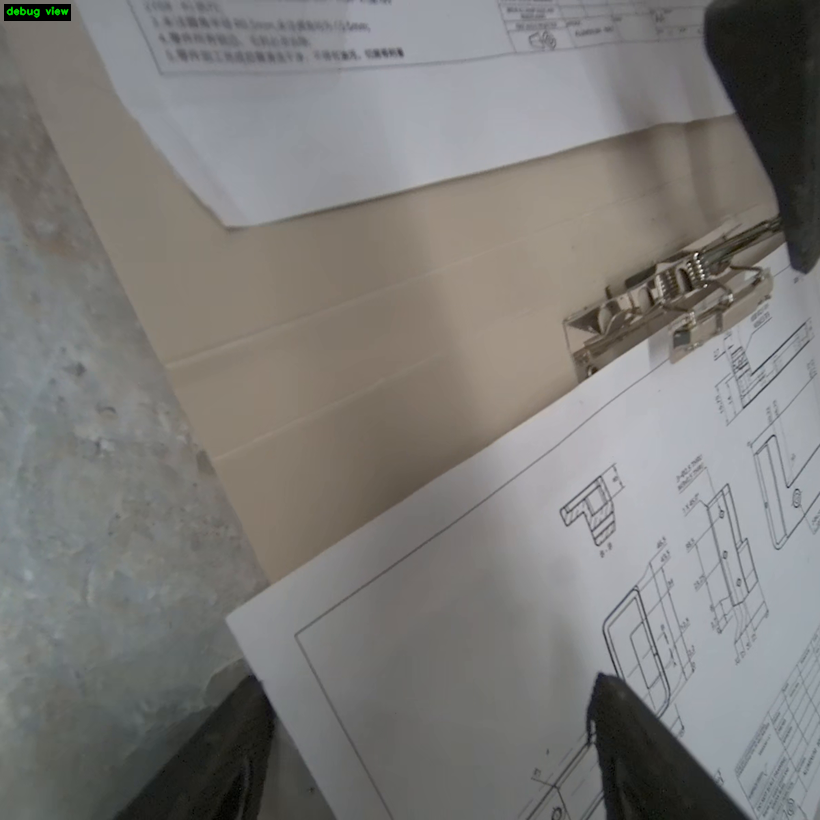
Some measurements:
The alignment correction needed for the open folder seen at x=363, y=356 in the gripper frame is 1.5 cm left and 5.3 cm up.
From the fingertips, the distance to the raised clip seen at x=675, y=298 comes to 14.8 cm.
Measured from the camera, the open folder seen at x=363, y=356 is 11.2 cm away.
